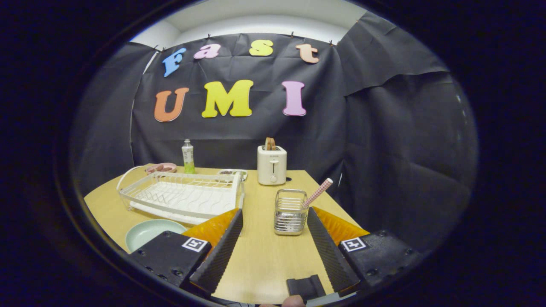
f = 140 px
<question>Assess if the white dish rack near (181,195) is at a larger distance from the camera than the surface at (182,95). (yes/no)</question>
<answer>No.</answer>
<question>Which has the larger distance to the camera, the white toaster near (271,164) or the wooden table near (265,256)?</question>
<answer>The white toaster is farther.</answer>
<question>Is it the case that the pink dish near (161,167) lies farther from the camera than the surface at (280,79)? (yes/no)</question>
<answer>No.</answer>
